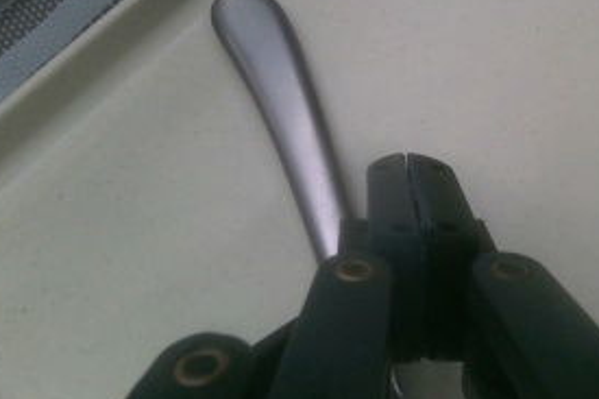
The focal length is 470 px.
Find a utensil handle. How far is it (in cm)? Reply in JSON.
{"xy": [251, 25], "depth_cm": 12.5}
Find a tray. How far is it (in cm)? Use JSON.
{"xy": [569, 46], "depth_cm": 12.8}
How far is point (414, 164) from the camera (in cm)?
9.4
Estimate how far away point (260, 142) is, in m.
0.120
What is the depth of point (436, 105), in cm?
12.3
